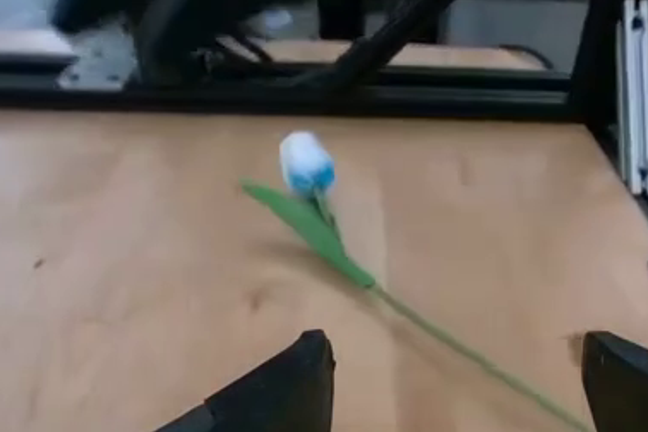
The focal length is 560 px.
After going 0.086 m forward, am I still short of the green stem at (439, 333)? Yes or no?
yes
